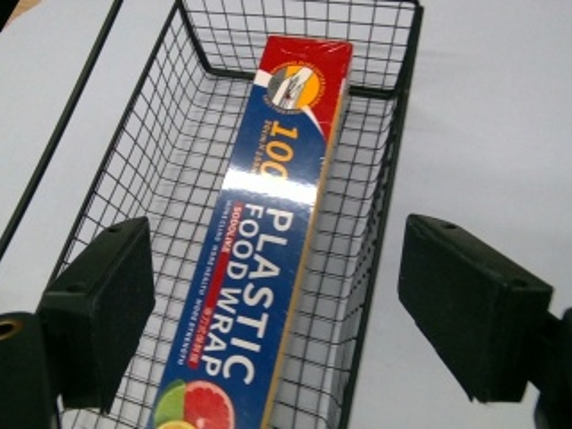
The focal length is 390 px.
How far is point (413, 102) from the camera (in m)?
0.268
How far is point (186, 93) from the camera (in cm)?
28.4
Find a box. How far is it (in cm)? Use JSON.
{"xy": [217, 388], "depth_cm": 17.3}
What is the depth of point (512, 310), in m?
0.064
